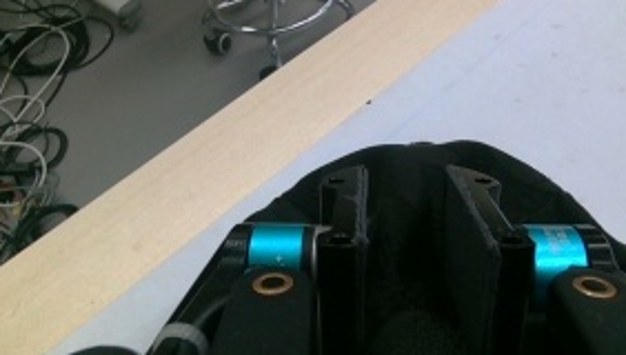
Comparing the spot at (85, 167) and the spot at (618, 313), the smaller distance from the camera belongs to the spot at (618, 313).
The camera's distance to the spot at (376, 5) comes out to thirty-four centimetres.
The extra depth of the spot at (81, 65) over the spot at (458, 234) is one hundred eighteen centimetres.
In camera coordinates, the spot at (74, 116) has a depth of one hundred nineteen centimetres.
